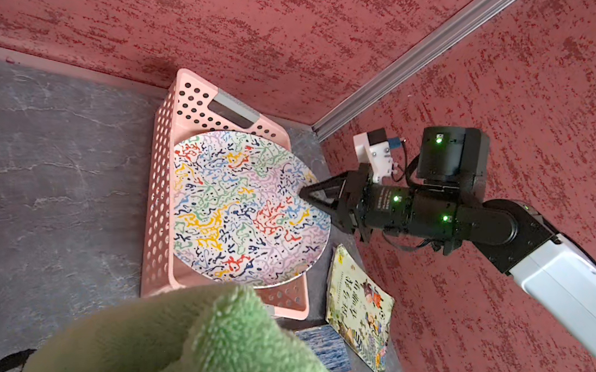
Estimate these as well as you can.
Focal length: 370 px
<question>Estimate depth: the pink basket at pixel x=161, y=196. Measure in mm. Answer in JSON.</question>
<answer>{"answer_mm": 418}</answer>
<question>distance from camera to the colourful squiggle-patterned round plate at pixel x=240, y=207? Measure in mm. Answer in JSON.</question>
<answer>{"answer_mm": 510}</answer>
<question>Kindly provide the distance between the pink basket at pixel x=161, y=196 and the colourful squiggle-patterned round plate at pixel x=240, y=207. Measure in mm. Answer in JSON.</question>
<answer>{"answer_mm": 123}</answer>
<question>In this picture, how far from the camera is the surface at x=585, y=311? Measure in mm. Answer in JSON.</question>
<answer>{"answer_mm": 374}</answer>
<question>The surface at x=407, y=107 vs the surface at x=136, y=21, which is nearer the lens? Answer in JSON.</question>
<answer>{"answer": "surface at x=136, y=21"}</answer>
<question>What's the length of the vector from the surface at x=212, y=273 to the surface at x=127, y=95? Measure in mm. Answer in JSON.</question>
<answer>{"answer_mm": 270}</answer>
